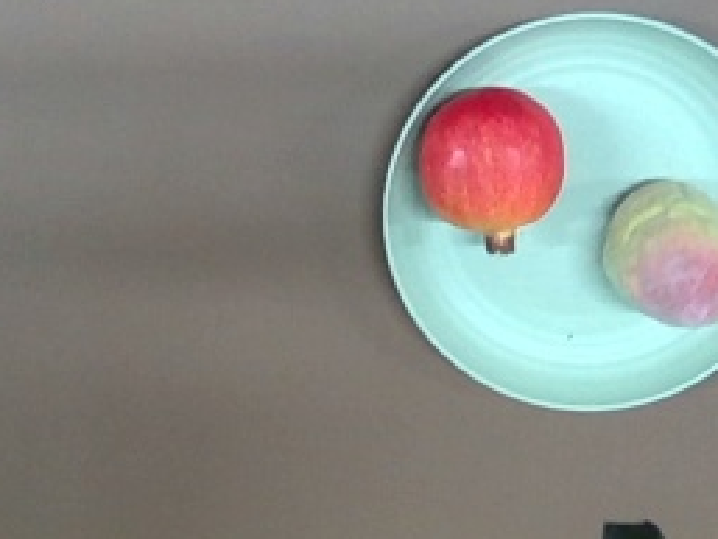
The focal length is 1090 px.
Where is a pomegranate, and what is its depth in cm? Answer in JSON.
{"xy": [490, 154], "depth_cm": 55.0}
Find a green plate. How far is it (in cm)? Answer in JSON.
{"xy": [649, 104], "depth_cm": 59.7}
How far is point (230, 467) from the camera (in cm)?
67.8
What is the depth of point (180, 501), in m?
0.69
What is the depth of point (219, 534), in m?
0.69
